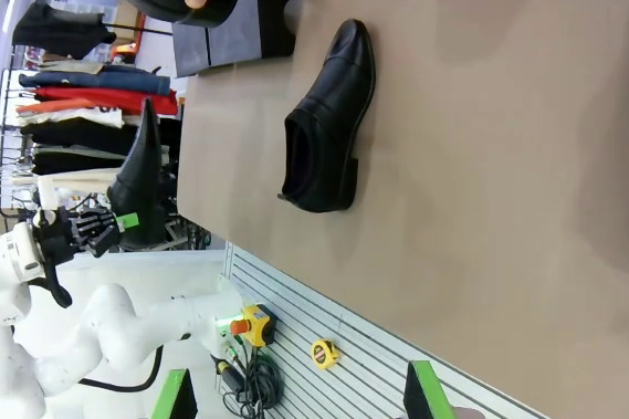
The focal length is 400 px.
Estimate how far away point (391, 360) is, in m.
0.679
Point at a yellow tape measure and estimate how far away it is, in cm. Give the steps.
Pixel: (323, 354)
Edge pixels: (314, 341), (332, 364)
Apparent size = √((332 - 314)² + (364 - 341)²) = 29 px
Actual size ≈ 6.1 cm
Distance = focal length · actual size / apparent size = 400 · 6.1 / 29 = 84.1 cm
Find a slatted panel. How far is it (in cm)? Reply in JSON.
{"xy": [381, 352], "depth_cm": 70.0}
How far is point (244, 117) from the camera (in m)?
0.782
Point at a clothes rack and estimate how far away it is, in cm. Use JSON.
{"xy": [84, 108], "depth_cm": 160.9}
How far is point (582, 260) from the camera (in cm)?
30.1
